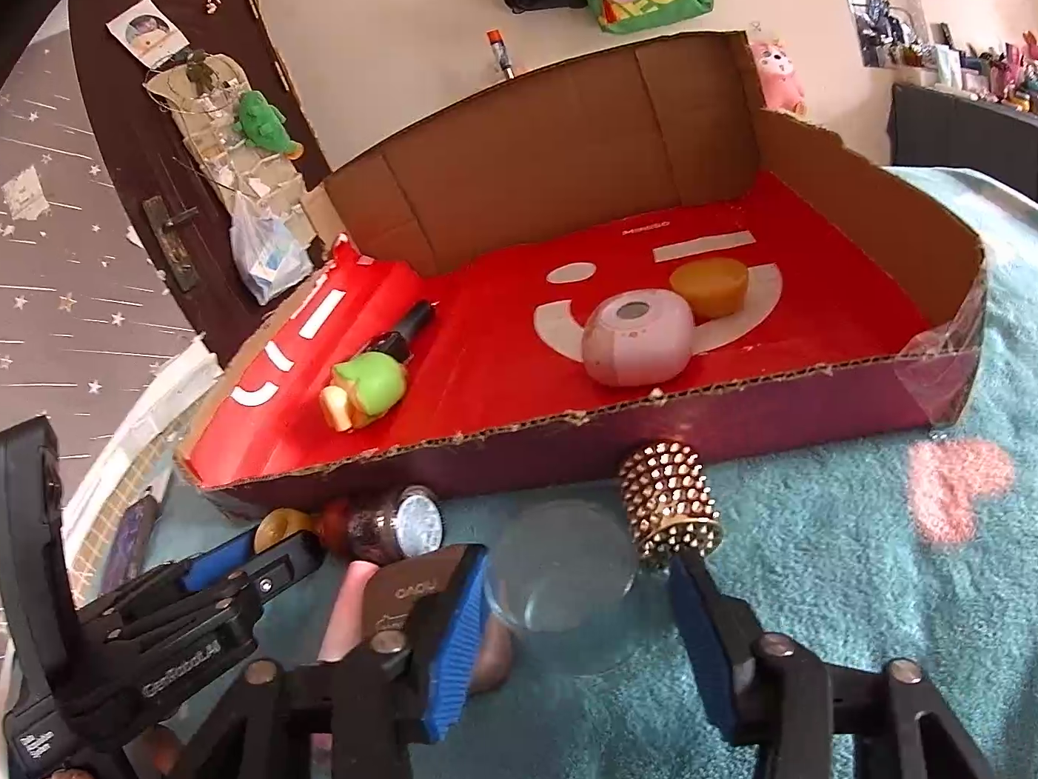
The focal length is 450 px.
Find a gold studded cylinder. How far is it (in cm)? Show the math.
Pixel: (669, 503)
Endpoints: (626, 516), (709, 488)
Apparent size = √((709 − 626)² + (516 − 488)²) = 88 px
Actual size ≈ 2.4 cm
Distance = focal length × actual size ÷ apparent size = 450 × 2.4 ÷ 88 = 12.3 cm
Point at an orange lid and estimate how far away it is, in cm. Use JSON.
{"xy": [710, 288], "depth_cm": 18.9}
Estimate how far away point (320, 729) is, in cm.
6.1
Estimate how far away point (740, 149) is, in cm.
26.9
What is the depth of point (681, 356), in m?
0.17
